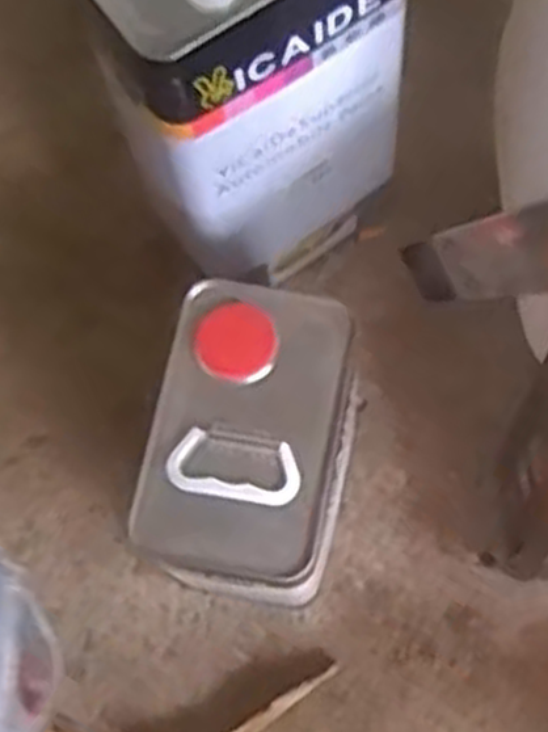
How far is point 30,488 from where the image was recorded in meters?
0.78

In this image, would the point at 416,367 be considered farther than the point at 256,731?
Yes

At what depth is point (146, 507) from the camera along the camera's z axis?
0.60 m

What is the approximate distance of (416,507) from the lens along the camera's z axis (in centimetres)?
75.1

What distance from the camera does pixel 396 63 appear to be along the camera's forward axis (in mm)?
644

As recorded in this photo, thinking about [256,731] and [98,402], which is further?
[98,402]

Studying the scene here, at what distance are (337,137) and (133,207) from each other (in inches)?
9.61

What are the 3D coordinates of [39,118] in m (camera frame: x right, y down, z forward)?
(-0.185, -0.197, 0.866)

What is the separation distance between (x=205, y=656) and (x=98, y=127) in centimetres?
42.7

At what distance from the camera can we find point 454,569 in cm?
73.5

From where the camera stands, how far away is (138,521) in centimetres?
59.6

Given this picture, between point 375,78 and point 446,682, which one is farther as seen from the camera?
point 446,682

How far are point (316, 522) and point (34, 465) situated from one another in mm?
285

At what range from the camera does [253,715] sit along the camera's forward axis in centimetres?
69.1

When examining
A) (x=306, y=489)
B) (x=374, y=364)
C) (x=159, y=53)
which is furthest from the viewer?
(x=374, y=364)

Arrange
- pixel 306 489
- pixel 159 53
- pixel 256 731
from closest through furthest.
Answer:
pixel 159 53
pixel 306 489
pixel 256 731

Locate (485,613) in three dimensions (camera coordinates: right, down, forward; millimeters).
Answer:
(150, 175, 725)

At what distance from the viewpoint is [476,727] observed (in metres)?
0.70

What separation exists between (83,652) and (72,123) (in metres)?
0.41

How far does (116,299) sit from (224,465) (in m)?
0.30

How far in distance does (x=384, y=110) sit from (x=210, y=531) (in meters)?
0.30

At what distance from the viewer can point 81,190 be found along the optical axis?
2.839ft

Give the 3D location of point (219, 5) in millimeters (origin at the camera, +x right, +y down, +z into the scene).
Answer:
(-26, -177, 525)
